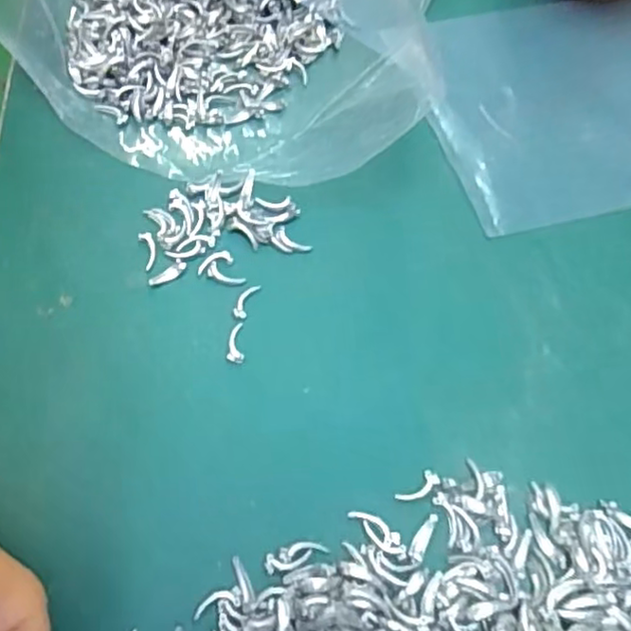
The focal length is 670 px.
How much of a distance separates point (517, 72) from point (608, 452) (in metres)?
0.224

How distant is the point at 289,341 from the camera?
13.00 inches

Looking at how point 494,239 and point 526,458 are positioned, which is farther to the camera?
point 494,239

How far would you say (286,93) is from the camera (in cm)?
38.5

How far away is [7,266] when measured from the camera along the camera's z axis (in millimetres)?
307

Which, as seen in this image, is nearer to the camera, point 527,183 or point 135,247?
point 135,247

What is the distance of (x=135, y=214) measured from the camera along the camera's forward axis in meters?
0.333

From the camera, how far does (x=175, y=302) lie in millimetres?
324

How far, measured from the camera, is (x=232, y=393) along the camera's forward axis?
318mm

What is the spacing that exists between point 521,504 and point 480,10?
302mm

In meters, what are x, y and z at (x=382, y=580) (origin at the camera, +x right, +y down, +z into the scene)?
(0.021, 0.101, 0.300)

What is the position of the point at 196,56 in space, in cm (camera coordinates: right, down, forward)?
(-7.1, -15.6, 37.7)

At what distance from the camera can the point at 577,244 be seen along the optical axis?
39.1 centimetres

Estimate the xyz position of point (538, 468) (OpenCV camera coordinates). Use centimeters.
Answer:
(9.1, 6.2, 33.9)

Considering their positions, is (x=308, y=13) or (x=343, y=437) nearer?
(x=343, y=437)

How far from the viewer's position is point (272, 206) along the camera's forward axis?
0.351 m

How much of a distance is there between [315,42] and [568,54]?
0.538ft

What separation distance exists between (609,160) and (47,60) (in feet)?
1.069

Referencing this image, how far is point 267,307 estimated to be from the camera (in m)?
0.334

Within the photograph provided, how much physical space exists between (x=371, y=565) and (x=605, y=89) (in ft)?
1.055

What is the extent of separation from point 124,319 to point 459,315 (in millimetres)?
164
